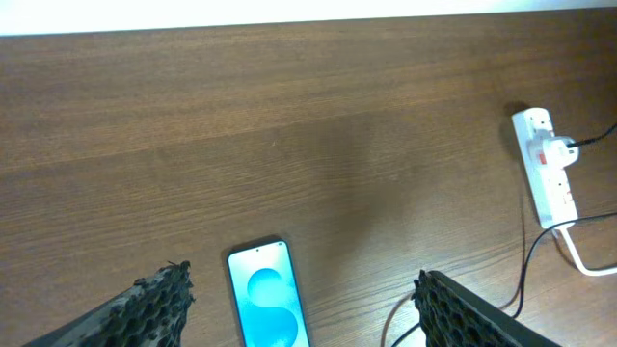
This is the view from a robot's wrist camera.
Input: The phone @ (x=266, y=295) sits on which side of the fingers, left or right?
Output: Left
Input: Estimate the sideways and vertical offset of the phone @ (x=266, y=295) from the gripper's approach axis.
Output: Left by 51mm; down by 223mm
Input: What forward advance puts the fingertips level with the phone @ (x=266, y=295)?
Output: 201mm
